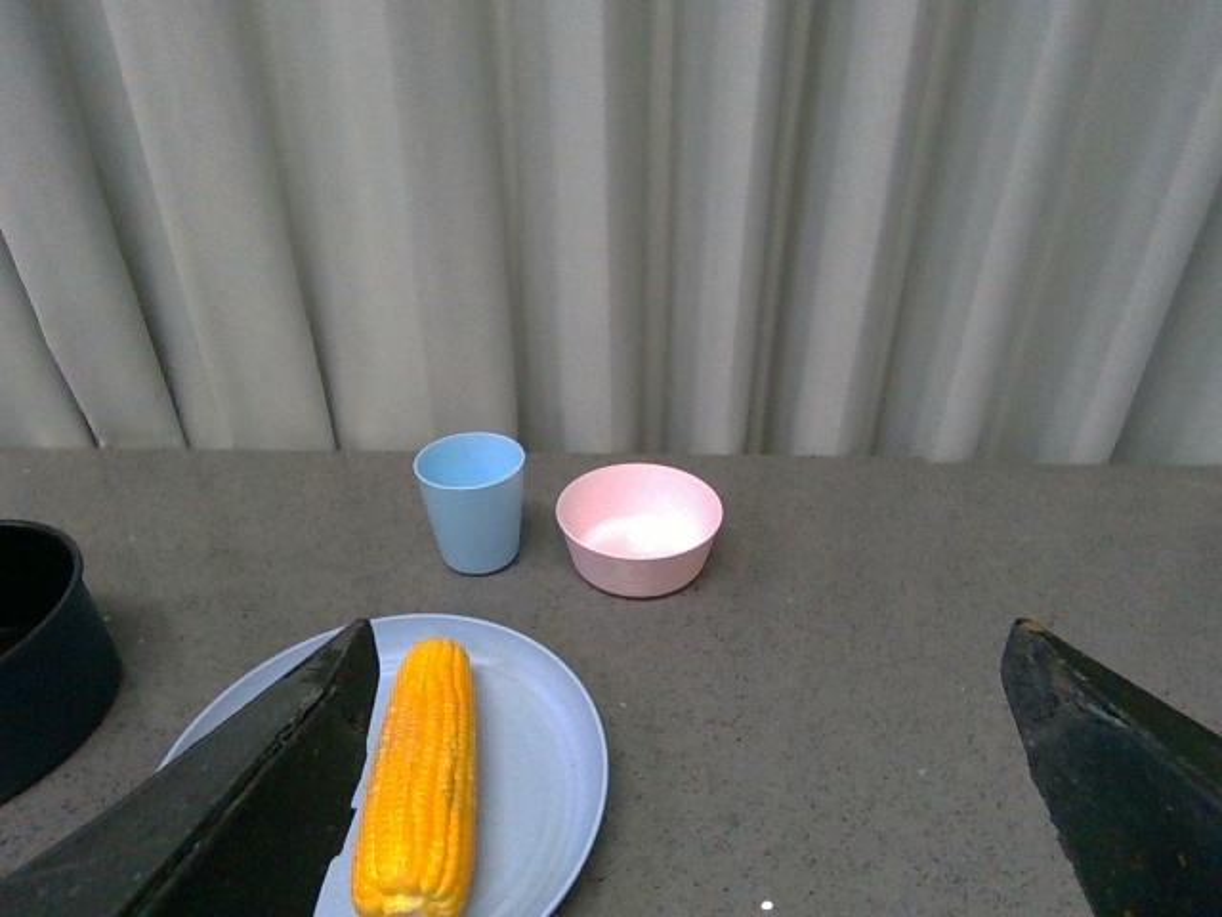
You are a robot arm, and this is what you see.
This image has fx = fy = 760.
To be placed on the cup, does the plate seen at column 541, row 726 have to go down or up in the frame?
Answer:
up
Across the image, toward the corn, which way does the bowl seen at column 638, row 520 need to go? Left or right?
Answer:
left
To get the plate seen at column 541, row 726 onto the bowl seen at column 638, row 520, is the required image direction down or up?
Answer:
up
